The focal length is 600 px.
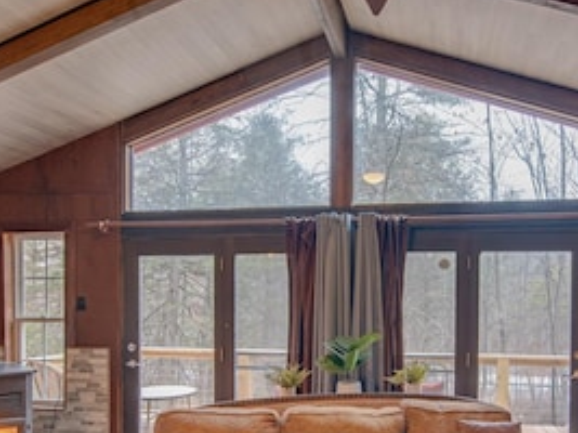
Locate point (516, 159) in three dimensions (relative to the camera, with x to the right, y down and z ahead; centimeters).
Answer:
(175, -43, 454)

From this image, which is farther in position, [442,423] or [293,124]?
[293,124]

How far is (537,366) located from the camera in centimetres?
425

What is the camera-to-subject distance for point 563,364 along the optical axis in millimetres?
4178

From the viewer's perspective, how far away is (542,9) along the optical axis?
11.8 feet

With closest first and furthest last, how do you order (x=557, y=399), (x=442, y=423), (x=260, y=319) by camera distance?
(x=442, y=423) → (x=557, y=399) → (x=260, y=319)

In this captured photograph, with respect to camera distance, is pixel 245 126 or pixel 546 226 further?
pixel 245 126

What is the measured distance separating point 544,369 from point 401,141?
6.85 ft

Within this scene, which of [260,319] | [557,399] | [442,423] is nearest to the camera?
[442,423]

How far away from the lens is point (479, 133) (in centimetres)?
468

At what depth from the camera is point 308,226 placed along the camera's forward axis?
4.69 metres

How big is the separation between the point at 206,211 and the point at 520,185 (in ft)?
8.13

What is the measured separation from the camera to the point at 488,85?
464cm

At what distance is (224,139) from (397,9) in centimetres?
175

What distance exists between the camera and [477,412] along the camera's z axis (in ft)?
10.1

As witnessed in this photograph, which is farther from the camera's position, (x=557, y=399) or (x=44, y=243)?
(x=44, y=243)

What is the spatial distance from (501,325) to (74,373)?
3.49m

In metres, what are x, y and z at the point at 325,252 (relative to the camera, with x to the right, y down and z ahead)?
(0.30, 0.29, 4.57)

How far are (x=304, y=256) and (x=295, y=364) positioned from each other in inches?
32.7

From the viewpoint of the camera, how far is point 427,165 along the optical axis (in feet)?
15.5

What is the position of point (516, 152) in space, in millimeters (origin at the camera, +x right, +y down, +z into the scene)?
(1756, -478, 4548)

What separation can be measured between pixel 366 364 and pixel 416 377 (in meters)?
0.47

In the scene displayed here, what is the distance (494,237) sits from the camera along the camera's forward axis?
173 inches
